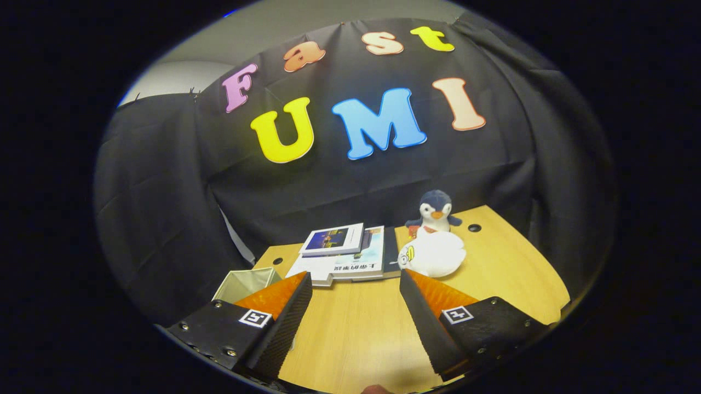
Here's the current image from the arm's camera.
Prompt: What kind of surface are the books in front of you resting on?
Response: The books are resting on a light wooden table.

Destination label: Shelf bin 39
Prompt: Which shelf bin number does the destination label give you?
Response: The destination label gives shelf bin 39.

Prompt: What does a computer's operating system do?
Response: An operating system manages a computer's hardware and lets other programs run on it.

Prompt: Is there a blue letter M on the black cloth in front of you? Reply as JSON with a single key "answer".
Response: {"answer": "yes"}

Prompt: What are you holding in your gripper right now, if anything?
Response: Your gripper is open and isn't holding anything.

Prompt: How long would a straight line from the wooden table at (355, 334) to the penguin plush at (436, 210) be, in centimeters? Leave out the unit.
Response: 46.0

